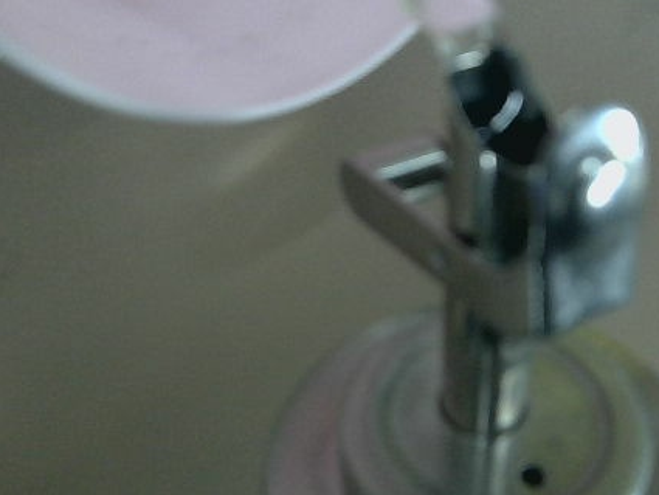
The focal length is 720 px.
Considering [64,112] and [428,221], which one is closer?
[428,221]

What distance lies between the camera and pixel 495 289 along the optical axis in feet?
0.343

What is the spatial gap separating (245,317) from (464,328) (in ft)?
0.586

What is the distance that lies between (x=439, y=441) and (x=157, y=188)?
0.139 metres

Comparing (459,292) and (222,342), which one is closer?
(459,292)

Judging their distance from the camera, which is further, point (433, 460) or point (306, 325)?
point (306, 325)

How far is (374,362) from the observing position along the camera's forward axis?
0.147 m

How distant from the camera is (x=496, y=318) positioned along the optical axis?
0.352 ft

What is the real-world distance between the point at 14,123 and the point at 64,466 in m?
0.140

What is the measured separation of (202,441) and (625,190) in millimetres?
256

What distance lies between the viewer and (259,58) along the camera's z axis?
9.7cm

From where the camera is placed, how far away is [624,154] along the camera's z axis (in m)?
0.092

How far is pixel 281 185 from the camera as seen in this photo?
260mm

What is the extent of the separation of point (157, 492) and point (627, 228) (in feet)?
0.884

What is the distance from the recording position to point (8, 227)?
0.216 meters

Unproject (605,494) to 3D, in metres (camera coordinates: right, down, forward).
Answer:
(0.048, 0.043, 0.123)

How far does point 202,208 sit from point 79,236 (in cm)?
4.0

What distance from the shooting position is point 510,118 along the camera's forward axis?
96mm

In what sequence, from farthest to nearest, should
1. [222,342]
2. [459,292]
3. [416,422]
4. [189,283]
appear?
[222,342] > [189,283] > [416,422] > [459,292]

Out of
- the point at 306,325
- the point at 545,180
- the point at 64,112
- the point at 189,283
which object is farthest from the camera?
the point at 306,325

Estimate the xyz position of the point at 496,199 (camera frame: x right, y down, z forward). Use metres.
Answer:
(0.023, -0.007, 0.097)

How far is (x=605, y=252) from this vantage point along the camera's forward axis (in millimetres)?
98

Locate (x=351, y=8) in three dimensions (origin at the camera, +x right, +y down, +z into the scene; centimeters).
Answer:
(0.3, -3.4, 10.0)
